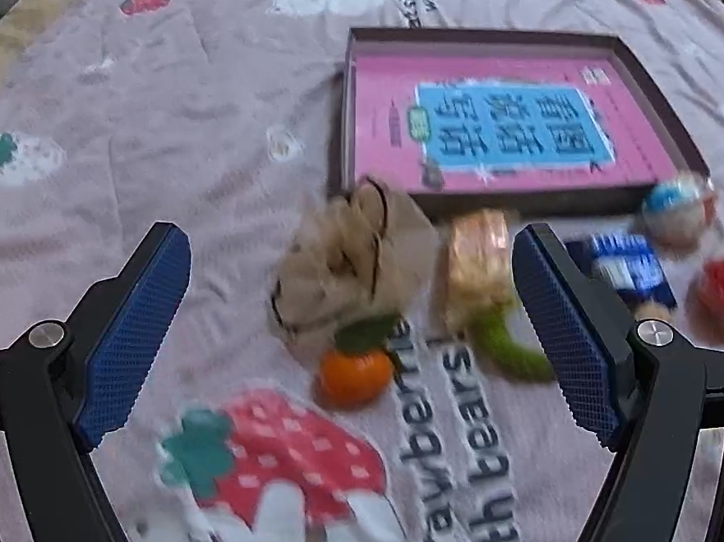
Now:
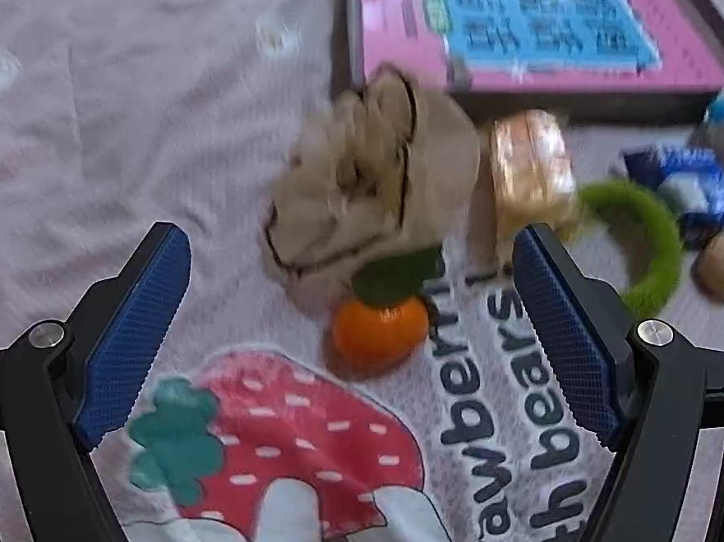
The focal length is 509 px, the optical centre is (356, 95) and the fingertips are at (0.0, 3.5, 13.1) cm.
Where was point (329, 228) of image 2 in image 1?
[319, 298]
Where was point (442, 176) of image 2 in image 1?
[406, 262]
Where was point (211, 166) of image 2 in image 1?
[229, 249]
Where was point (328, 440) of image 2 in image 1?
[314, 454]
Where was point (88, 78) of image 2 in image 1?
[126, 171]
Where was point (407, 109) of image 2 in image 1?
[381, 211]
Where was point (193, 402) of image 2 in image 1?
[213, 424]
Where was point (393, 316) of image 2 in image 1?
[365, 365]
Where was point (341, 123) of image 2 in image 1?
[331, 219]
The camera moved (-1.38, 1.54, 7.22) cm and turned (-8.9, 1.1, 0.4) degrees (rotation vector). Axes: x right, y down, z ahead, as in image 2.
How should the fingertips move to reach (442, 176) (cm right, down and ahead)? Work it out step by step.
Match in image 1: (406, 262)
Lens distortion: small
With the camera's turn undone = (406, 262) rotated by (8.9, -1.1, -0.4) degrees = (395, 178)
Parallax in x = 395 - 442 = -47 px
Pixels from centre = 395 - 356 = 39 px
Depth = (focal length * move right - pixels from centre * move ahead) / parallax = (509 * (-1.38) - 39 * 7.22) / (-47) = (-702.42 - 281.58) / (-47) = -984 / (-47) = 20.9 cm
Right of the camera = (x - centre x) * depth / focal length = (442 - 356) * 20.9 / 509 = 3.5 cm
Down from the camera = (y - centre y) * depth / focal length = (176 - 95) * 20.9 / 509 = 3.3 cm
Offset = (right, down, depth) - fingertips = (3.5, 3.3, 20.9) - (0.0, 3.5, 13.1) = (3.5, -0.2, 7.8) cm
Is that point where the fingertips would close? no
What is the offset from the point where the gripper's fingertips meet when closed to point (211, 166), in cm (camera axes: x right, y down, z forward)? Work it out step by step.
Match in image 1: (229, 249)
Lens distortion: too large to triangulate
Depth ≈ 25.8 cm
Right of the camera ≈ -7.6 cm
Down from the camera ≈ 3.7 cm
Offset = (right, down, depth) - fingertips = (-7.6, 3.7, 25.8) - (0.0, 3.5, 13.1) = (-7.6, 0.2, 12.7) cm
Is that point where the fingertips would close? no
